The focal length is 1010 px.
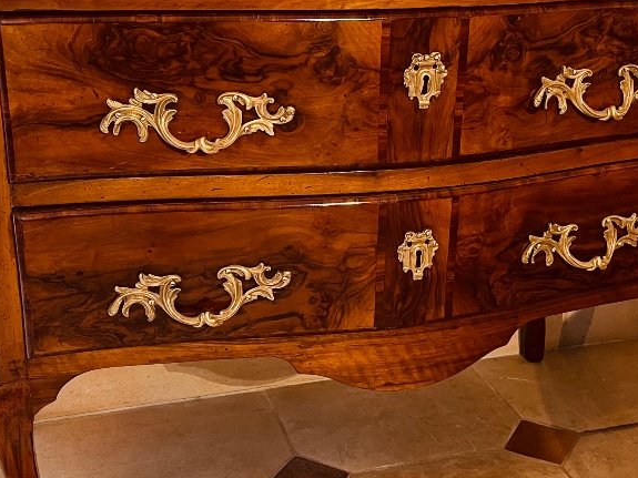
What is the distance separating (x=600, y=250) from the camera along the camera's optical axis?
1.33m

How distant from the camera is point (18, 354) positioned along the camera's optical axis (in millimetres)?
1201

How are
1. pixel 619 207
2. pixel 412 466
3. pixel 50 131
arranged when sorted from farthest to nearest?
pixel 412 466 → pixel 619 207 → pixel 50 131

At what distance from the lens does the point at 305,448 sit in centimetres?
176

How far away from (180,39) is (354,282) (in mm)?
357

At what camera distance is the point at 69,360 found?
1.21 meters

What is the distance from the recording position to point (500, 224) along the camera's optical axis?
1258 millimetres

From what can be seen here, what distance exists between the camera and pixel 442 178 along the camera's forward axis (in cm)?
120

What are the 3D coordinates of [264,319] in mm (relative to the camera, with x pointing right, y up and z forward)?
(-65, -98, 1226)

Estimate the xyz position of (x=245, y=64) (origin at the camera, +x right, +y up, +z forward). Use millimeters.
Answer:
(-80, 190, 1101)

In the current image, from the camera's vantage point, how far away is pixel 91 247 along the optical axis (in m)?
1.15

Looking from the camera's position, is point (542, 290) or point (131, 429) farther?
point (131, 429)

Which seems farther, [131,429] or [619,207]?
[131,429]

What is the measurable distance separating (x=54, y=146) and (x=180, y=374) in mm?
868

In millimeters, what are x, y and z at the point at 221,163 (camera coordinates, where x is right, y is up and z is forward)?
(-110, 85, 1139)

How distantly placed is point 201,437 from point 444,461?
425 mm

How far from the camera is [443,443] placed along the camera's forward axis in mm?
1777

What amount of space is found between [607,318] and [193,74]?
4.31ft

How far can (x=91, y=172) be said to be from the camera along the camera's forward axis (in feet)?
3.68

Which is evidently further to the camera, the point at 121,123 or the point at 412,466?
the point at 412,466

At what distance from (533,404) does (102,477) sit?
0.79m

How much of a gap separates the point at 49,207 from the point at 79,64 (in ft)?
0.55

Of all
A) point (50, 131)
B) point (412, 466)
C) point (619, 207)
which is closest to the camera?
point (50, 131)
